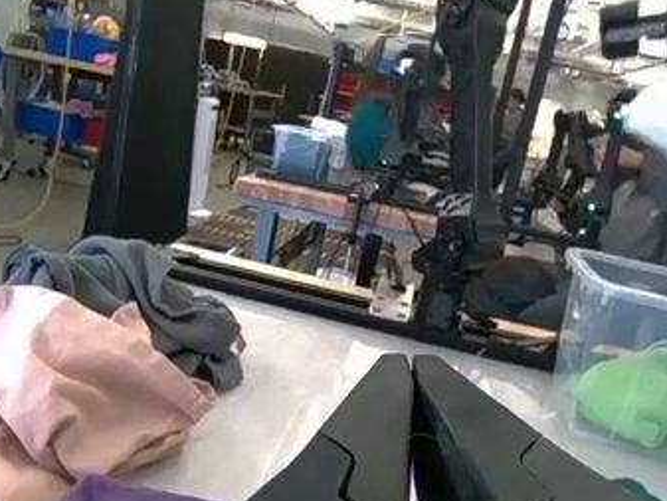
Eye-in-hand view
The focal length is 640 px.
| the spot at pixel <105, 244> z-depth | 56.4 cm. |
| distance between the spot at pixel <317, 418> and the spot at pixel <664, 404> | 29.6 cm. |
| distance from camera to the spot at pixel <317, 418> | 53.0 cm. |
